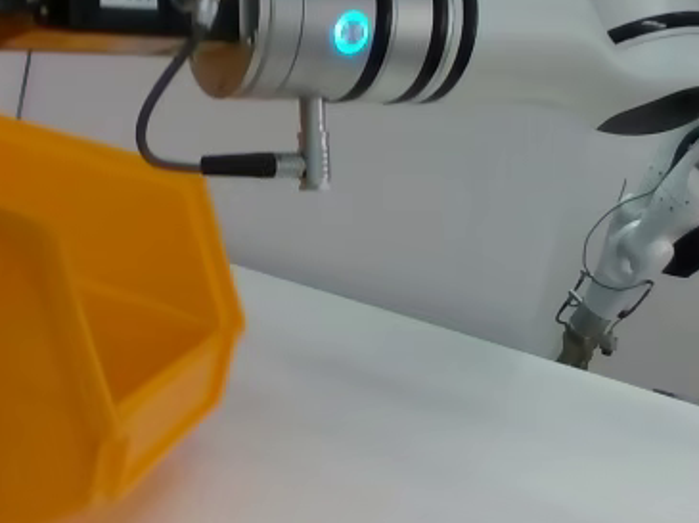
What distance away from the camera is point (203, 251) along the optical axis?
50.0 cm

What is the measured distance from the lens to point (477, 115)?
78.7 cm

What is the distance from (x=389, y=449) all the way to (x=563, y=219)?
282mm

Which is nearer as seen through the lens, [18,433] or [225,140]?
[18,433]

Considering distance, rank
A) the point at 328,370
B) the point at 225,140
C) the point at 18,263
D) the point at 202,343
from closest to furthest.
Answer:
the point at 18,263
the point at 202,343
the point at 328,370
the point at 225,140

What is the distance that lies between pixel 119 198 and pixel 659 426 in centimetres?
37.2

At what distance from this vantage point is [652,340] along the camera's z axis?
236.0cm

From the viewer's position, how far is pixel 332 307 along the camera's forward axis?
77.3 cm

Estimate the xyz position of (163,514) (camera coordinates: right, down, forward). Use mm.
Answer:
(-73, 99, 461)

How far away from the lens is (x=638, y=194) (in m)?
1.98

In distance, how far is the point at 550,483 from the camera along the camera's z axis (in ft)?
1.92

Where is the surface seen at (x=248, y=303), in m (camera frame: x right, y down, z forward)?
(-0.064, 0.027, 0.739)

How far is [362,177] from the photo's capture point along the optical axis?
0.81 meters

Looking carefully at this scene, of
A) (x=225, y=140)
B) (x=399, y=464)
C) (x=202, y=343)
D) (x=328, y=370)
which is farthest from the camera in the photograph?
(x=225, y=140)

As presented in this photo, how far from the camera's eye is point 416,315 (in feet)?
2.70

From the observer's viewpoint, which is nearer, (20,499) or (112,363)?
(20,499)

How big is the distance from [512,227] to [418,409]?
0.685 feet

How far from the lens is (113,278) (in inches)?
20.01

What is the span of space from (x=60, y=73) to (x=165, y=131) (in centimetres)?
8.7

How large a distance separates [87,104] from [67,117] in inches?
0.72

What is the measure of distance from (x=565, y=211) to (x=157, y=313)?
0.38 m

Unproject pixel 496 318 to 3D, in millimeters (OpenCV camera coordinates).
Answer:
(102, 40, 818)
